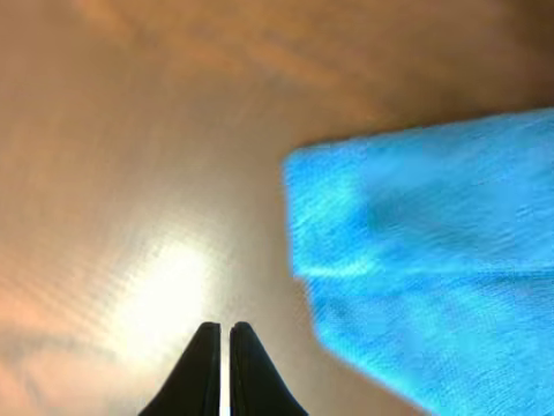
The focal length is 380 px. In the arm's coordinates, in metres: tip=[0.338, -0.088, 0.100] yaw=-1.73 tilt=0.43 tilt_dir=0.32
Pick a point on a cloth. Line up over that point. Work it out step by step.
Cloth: at (439, 212)
Where the gripper would land: (262, 255)
Gap right in the picture ≈ 0.082 m
Gap up in the picture ≈ 0.027 m
Picture right, in the arm's axes = (cos(yaw), sin(yaw)) = (cos(-1.73), sin(-1.73)) = (-0.159, -0.987)
Picture up, in the arm's axes = (-sin(yaw), cos(yaw)) = (0.987, -0.159)
Move = gap right × picture right + gap up × picture up = 0.082 × (-0.159, -0.987) + 0.027 × (0.987, -0.159) = (0.014, -0.085) m
Goal = tip + move = (0.338, -0.088) + (0.014, -0.085) = (0.352, -0.173) m
Distance to move = √(0.014² + (-0.085)²) = 0.086 m
Lined up to begin with (within 0.02 m)? 0.086 ≥ 0.02, so no
